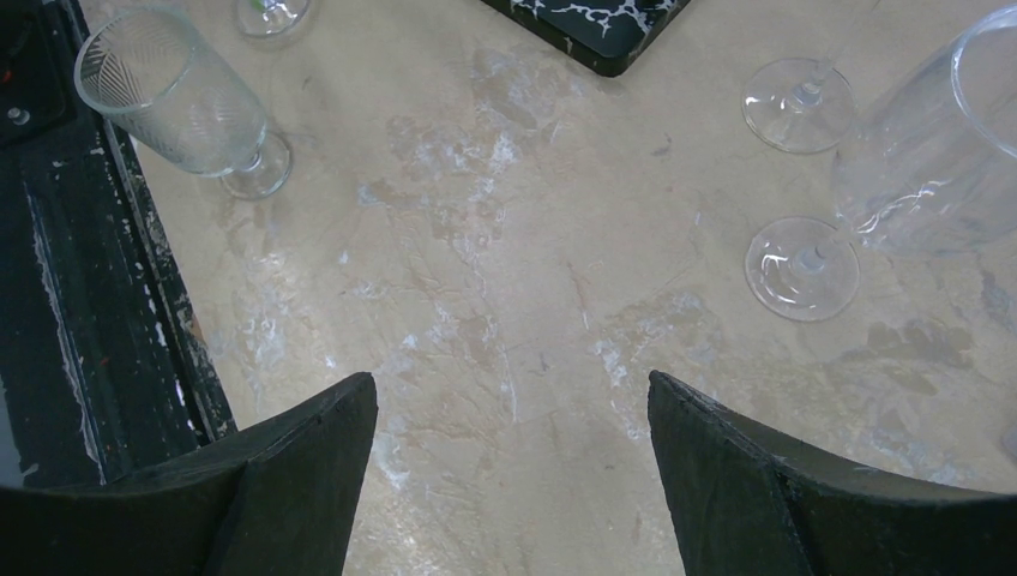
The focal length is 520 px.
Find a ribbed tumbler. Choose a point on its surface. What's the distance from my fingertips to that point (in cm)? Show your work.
Where the fingertips would meet: pixel (511, 387), depth ≈ 14.8 cm
Ribbed tumbler: pixel (180, 96), depth ≈ 27.0 cm
Ahead = object depth - fingertip depth = 27.0 - 14.8 = 12.2 cm
Right of the fingertips ≈ -17.5 cm
Down from the fingertips ≈ -13.0 cm
Distance = √(ahead² + right² + down²) = √(12.2² + (-17.5)² + (-13.0)²) = 25.0 cm
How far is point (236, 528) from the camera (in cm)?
7.3
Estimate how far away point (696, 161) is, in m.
0.349
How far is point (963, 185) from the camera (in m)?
0.167
